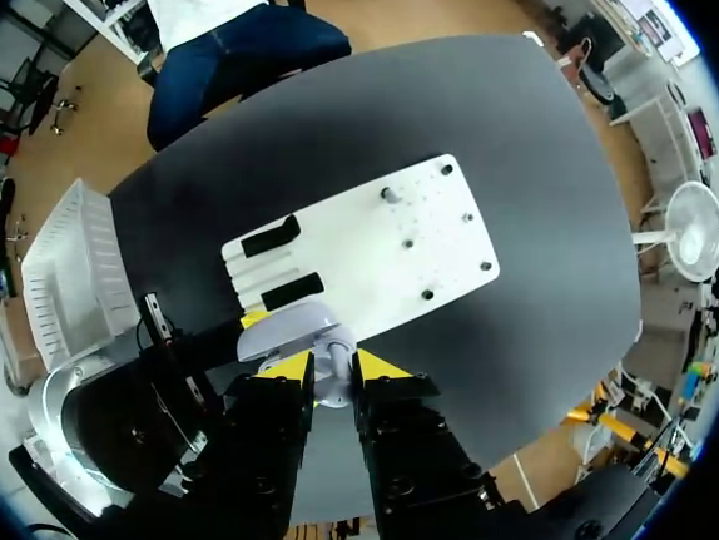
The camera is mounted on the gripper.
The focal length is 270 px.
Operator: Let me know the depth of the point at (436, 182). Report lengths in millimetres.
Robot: Approx. 287 millimetres
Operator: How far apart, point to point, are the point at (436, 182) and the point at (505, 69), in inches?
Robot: Approx. 10.7 inches
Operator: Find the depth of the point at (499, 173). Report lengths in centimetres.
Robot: Approx. 29.6 centimetres
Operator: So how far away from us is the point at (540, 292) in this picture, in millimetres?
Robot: Approx. 305 millimetres
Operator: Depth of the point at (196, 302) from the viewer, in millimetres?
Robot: Approx. 290 millimetres
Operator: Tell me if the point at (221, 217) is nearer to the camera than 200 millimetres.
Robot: No
